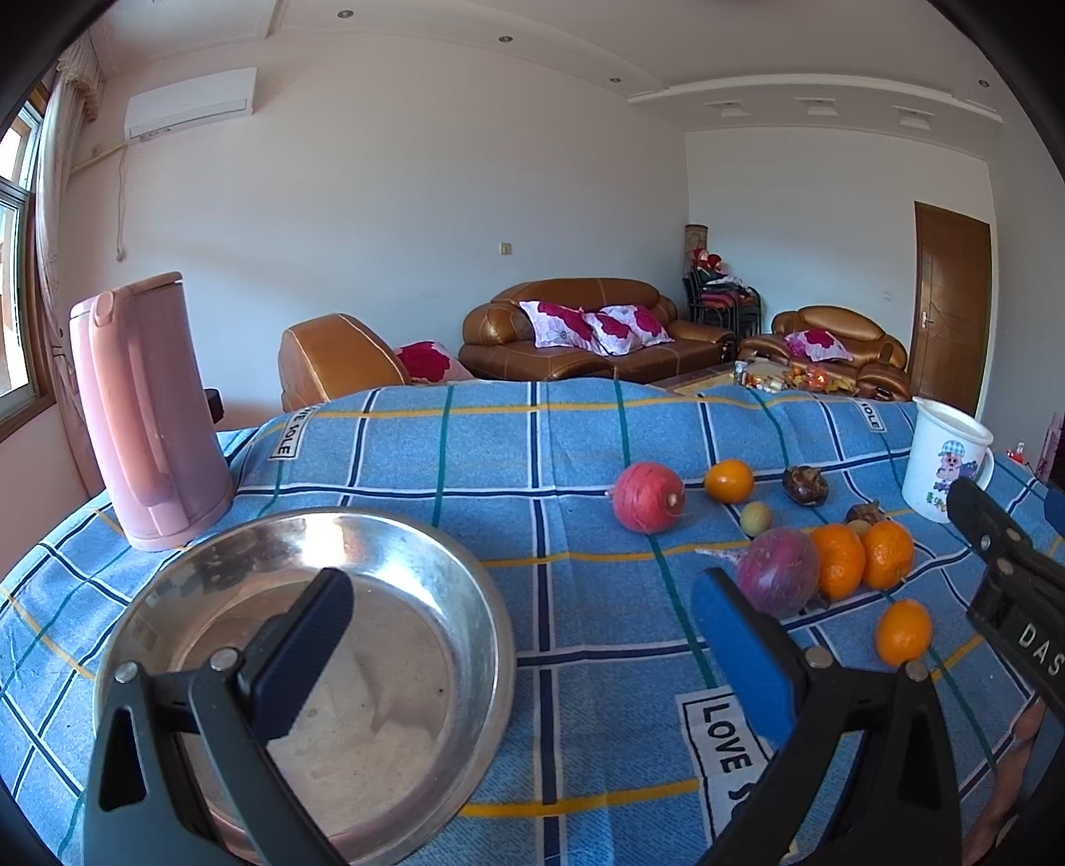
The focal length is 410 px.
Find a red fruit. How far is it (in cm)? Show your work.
Pixel: (649, 491)
Edge pixels: (625, 526), (671, 470)
Apparent size = sqrt((671 - 625)**2 + (526 - 470)**2) = 72 px
Physical size ~ 4.9 cm
Distance from the camera = focal length * physical size / apparent size = 410 * 4.9 / 72 = 27.9 cm
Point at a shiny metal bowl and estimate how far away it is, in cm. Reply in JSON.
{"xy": [401, 726], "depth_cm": 14.7}
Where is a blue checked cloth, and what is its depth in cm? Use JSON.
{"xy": [600, 771], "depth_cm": 12.3}
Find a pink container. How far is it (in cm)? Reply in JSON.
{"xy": [190, 470], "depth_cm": 26.5}
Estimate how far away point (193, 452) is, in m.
0.269
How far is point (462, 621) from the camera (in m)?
0.189
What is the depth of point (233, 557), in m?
0.214
